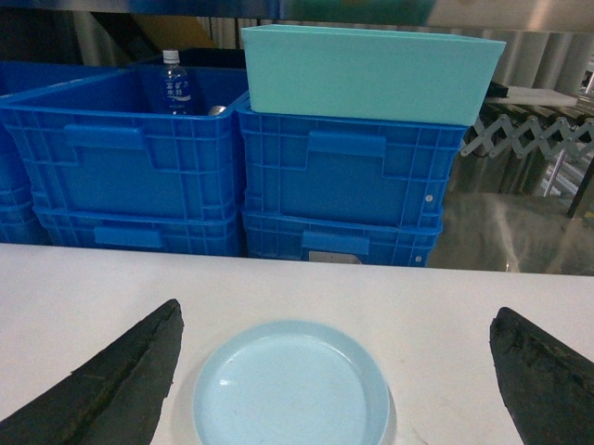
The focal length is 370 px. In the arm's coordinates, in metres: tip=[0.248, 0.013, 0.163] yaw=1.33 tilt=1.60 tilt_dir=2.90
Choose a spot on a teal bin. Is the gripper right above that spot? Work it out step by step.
Teal bin: pixel (366, 69)
Going straight down, the gripper lands: below the picture
Error right in the picture ≈ 0.061 m
Error up in the picture ≈ 0.420 m
Picture right, in the arm's axes = (cos(yaw), sin(yaw)) = (cos(1.33), sin(1.33)) = (0.238, 0.971)
Picture up, in the arm's axes = (-sin(yaw), cos(yaw)) = (-0.971, 0.238)
Move = error right · picture right + error up · picture up = 0.061 · (0.238, 0.971) + 0.420 · (-0.971, 0.238) = (-0.393, 0.159) m
Goal = tip + move = (0.248, 0.013) + (-0.393, 0.159) = (-0.145, 0.172) m
Length of the move = √((-0.393)² + 0.159²) = 0.424 m
Lined up (within 0.02 m)? 0.424 ≥ 0.02, so no
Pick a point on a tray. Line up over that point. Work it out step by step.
Tray: pixel (291, 389)
Going straight down, the gripper lands: below the picture
Error right in the picture ≈ -0.014 m
Error up in the picture ≈ 0.173 m
Picture right, in the arm's axes = (cos(yaw), sin(yaw)) = (cos(1.33), sin(1.33)) = (0.238, 0.971)
Picture up, in the arm's axes = (-sin(yaw), cos(yaw)) = (-0.971, 0.238)
Move = error right · picture right + error up · picture up = -0.014 · (0.238, 0.971) + 0.173 · (-0.971, 0.238) = (-0.171, 0.028) m
Goal = tip + move = (0.248, 0.013) + (-0.171, 0.028) = (0.077, 0.041) m
Length of the move = √((-0.171)² + 0.028²) = 0.173 m
Lined up already (within 0.02 m)? 0.173 ≥ 0.02, so no
